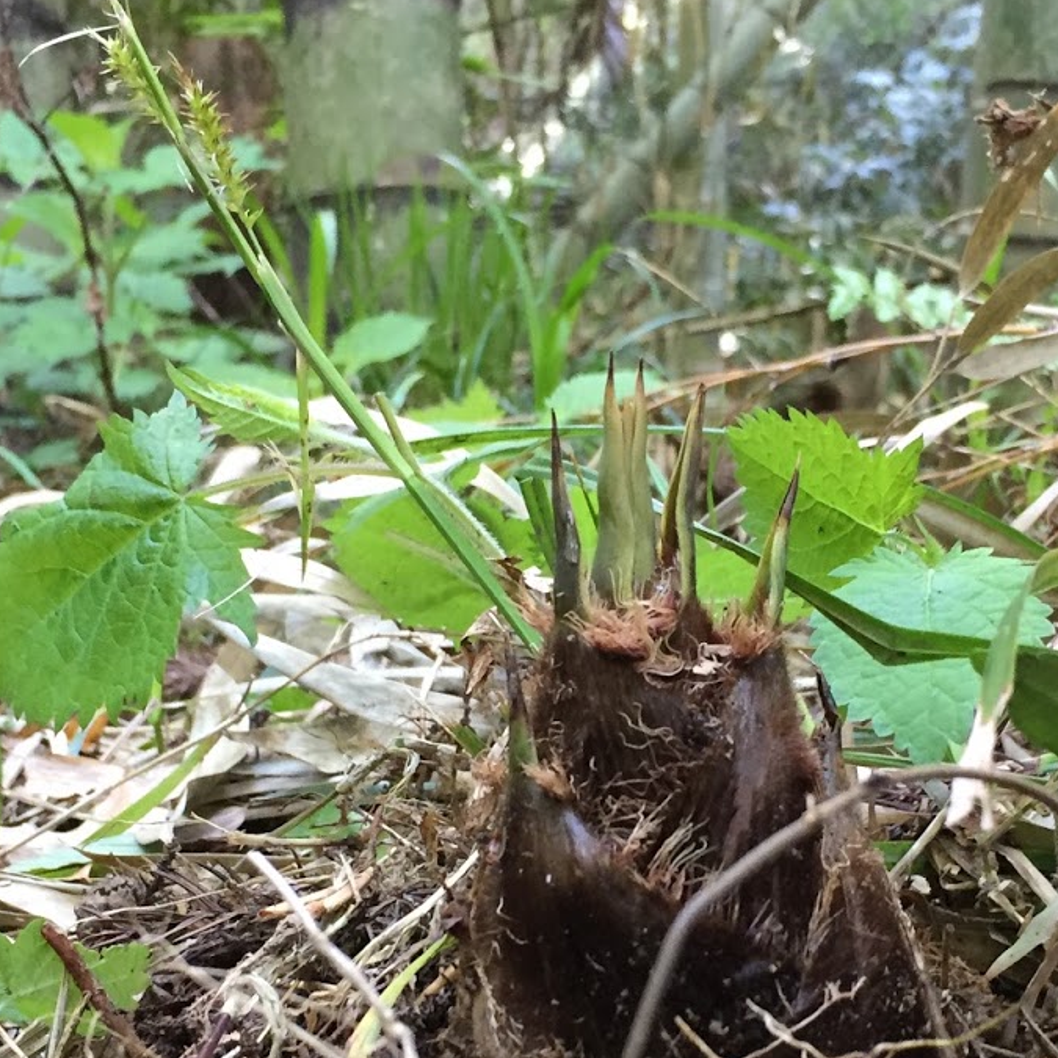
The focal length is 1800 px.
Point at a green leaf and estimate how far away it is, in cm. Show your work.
Location: (112, 576)
Opposite edges: (11, 704), (202, 422)
Apparent span = sqrt((202 - 11)^2 + (704 - 422)^2) = 341 px
Actual span ≈ 7.9 cm
Distance from the camera = focal length * actual span / apparent span = 1800 * 7.9 / 341 = 41.7 cm
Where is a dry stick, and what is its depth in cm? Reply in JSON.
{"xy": [659, 997], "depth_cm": 28.3}
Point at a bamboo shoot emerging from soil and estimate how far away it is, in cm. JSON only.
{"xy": [756, 1007], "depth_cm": 31.2}
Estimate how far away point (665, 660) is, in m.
0.316
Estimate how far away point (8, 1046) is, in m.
0.411
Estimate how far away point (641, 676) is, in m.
0.316
